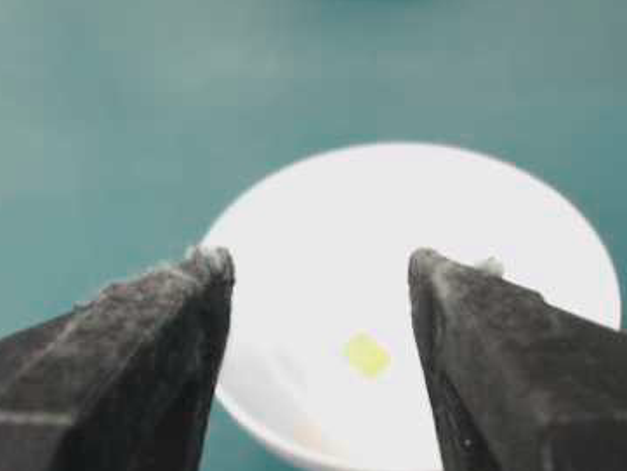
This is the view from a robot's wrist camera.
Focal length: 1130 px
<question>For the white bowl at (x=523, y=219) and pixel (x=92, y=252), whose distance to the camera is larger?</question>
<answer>Pixel (x=92, y=252)</answer>
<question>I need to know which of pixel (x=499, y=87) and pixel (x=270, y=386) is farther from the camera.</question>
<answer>Pixel (x=499, y=87)</answer>
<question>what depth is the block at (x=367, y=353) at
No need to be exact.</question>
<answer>432 mm</answer>
